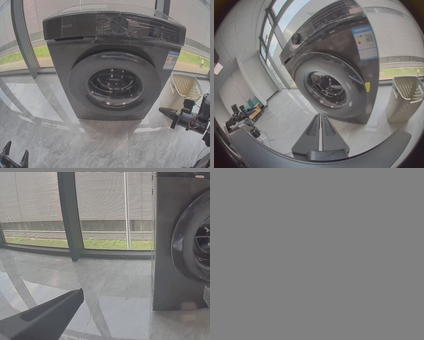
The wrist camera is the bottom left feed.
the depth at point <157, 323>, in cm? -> Approximately 63.6 centimetres.
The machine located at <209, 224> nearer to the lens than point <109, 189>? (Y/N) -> Y.
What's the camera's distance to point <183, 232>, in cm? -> Approximately 41.5 centimetres.
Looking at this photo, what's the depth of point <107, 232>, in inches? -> Approximately 48.9 inches.
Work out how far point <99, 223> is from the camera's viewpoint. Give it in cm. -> Approximately 122.3 centimetres.
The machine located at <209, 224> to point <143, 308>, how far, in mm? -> Approximately 600 millimetres.
